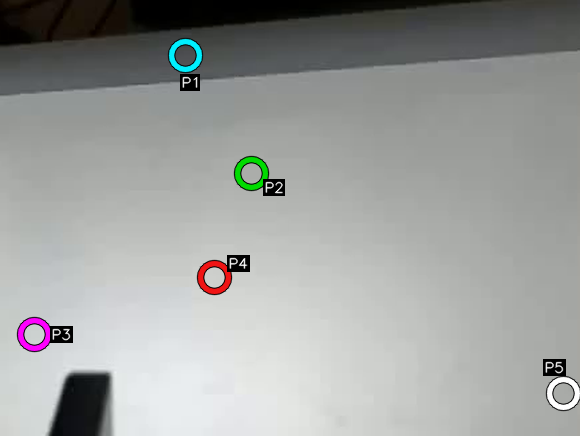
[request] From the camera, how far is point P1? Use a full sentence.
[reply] The z-distance from the camera to point P1 is 0.666 m.
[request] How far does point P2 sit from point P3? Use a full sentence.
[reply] Point P2 lies at a distance from point P3 of about 0.198 m.
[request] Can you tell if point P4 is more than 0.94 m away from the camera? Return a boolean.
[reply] False
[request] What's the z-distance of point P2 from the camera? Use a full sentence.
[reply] The camera's distance to point P2 comes out to 0.663 m.
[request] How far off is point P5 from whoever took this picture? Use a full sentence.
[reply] Along the camera's viewing axis, point P5 is 0.639 m out.
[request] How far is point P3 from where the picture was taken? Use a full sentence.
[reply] In this image, the depth of point P3 is roughly 0.696 m.
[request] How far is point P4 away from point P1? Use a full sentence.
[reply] The actual distance between point P4 and point P1 is close to 0.150 m.
